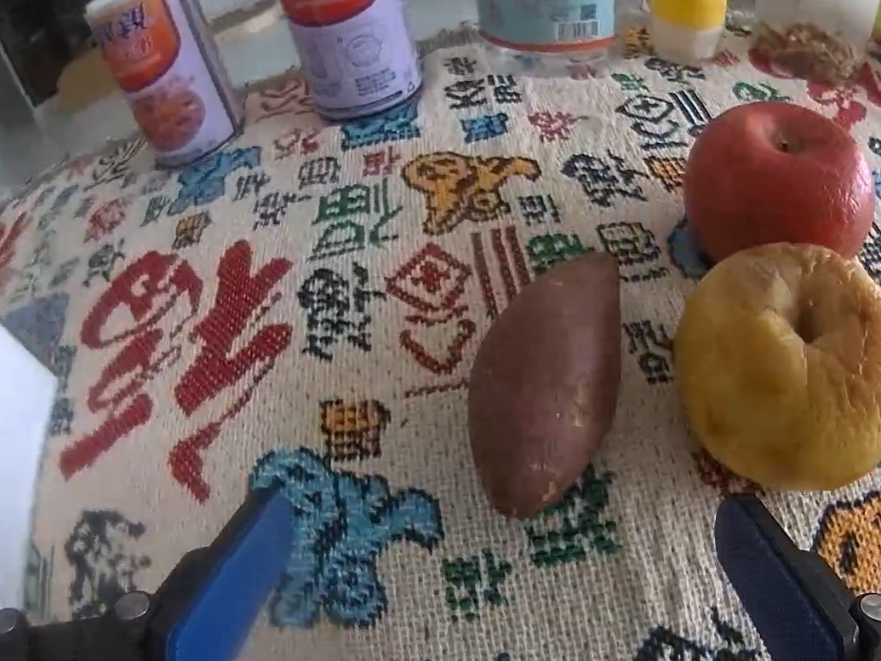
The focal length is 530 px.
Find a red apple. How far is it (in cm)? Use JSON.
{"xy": [775, 172], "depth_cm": 13.1}
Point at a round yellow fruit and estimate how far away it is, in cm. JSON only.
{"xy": [794, 360], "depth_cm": 10.0}
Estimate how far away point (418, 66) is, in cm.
25.5
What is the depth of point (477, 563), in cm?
12.9
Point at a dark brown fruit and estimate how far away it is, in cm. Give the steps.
Pixel: (548, 364)
Edges: (469, 385), (618, 385)
Size in the image = 618 - 469 = 149 px
Real size ≈ 3.6 cm
Depth = focal length * real size / size in the image = 530 * 3.6 / 149 = 12.8 cm
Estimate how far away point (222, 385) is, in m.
0.168
